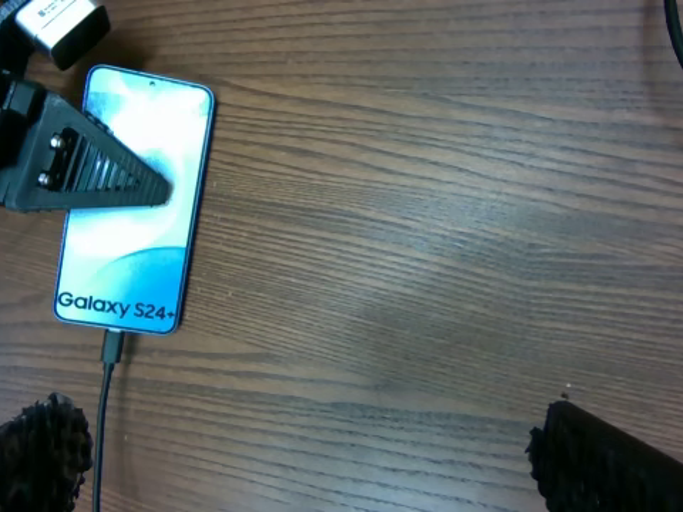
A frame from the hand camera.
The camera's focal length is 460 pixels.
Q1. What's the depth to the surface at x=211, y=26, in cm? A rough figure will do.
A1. 29 centimeters.

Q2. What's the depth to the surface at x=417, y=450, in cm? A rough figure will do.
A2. 26 centimeters.

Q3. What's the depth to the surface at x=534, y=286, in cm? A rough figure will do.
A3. 25 centimeters.

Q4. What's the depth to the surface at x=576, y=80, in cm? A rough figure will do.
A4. 24 centimeters.

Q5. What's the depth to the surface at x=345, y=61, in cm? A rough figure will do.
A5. 27 centimeters.

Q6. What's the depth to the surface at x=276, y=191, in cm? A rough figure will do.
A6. 28 centimeters.

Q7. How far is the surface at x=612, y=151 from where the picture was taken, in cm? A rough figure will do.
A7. 24 centimeters.

